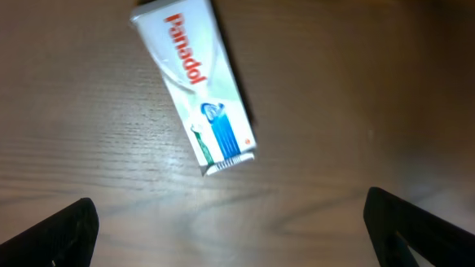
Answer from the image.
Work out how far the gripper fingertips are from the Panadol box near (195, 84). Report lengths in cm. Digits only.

11.3

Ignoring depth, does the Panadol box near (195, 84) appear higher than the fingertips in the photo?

yes

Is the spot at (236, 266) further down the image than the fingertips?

yes

